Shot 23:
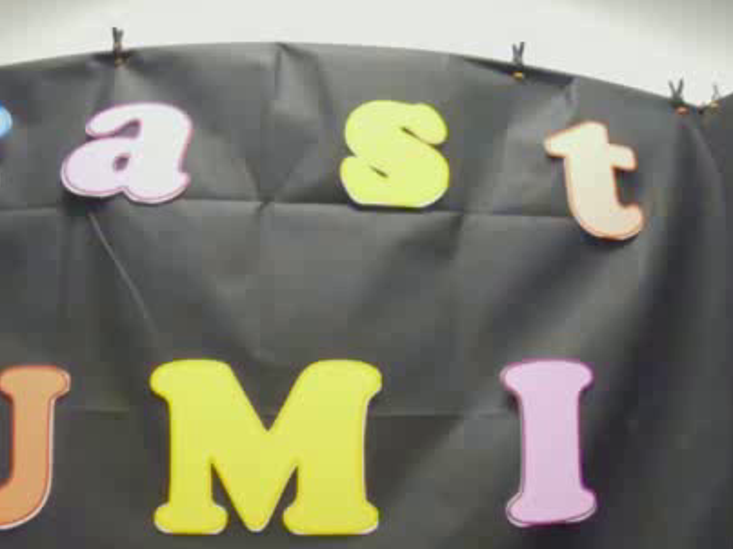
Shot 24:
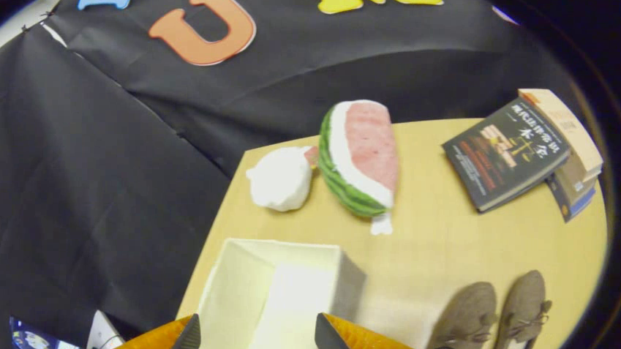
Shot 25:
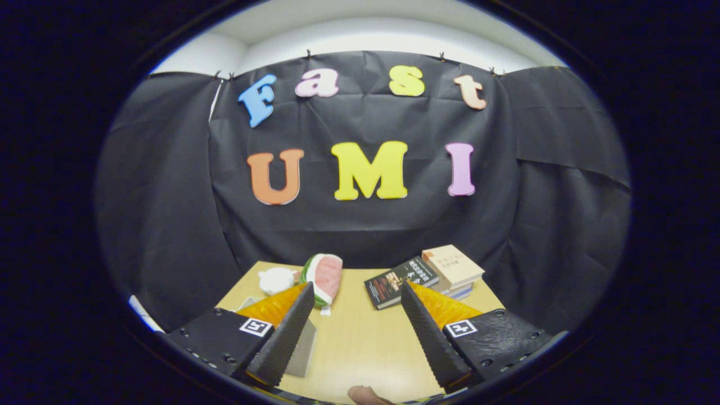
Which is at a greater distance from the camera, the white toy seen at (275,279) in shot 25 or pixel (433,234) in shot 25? pixel (433,234) in shot 25
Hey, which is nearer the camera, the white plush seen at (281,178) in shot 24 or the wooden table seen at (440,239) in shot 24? the wooden table
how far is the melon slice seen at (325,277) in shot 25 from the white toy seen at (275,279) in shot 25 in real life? 0.202m
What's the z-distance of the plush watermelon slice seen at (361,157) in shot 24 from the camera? 0.404m
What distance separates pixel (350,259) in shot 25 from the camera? 0.943m
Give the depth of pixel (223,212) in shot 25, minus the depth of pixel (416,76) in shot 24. 0.336m
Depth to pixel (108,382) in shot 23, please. 0.872m
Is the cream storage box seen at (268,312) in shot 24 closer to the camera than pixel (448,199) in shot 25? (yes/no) yes
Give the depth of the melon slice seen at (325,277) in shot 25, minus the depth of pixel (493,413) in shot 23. -0.306m
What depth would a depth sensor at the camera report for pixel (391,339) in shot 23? 0.961m
